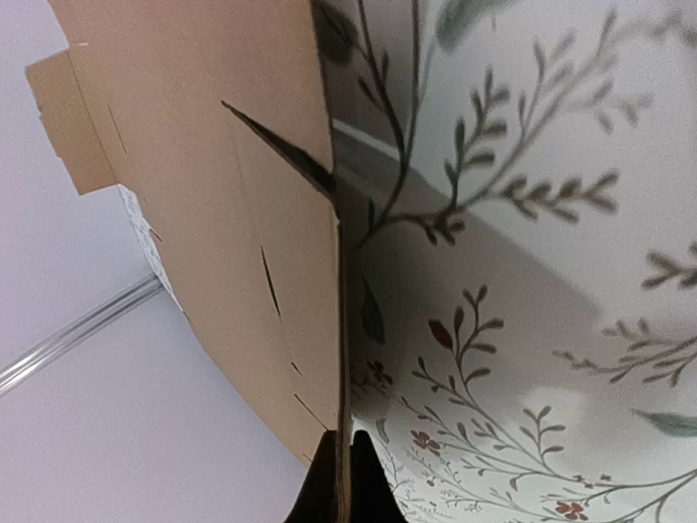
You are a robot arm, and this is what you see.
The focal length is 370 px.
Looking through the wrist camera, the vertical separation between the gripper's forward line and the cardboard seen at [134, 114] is 3 in up.
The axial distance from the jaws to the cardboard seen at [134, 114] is 6 in.
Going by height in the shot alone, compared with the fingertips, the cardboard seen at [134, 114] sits higher.
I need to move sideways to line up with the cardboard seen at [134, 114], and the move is 5 in to the left.
